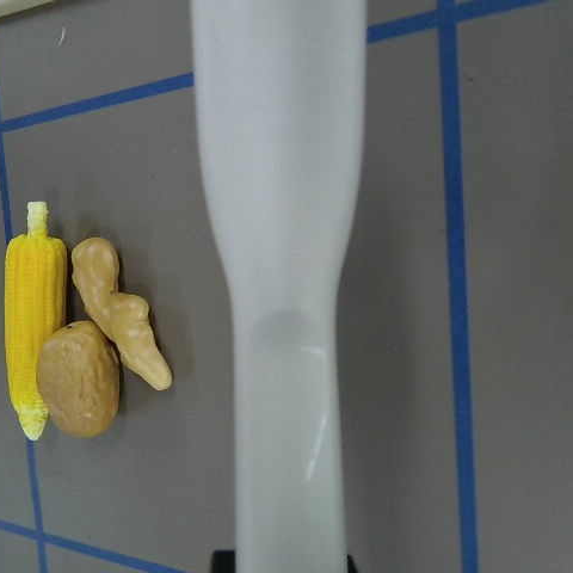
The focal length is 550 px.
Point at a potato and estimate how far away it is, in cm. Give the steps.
Pixel: (79, 375)
Edges: (78, 321), (78, 436)
Apparent size = 436 − 321 = 115 px
Actual size ≈ 9.1 cm
Depth = focal length × actual size ÷ apparent size = 550 × 9.1 ÷ 115 = 43.5 cm
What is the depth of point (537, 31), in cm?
29.8
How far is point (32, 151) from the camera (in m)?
0.491
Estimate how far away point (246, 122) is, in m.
0.128
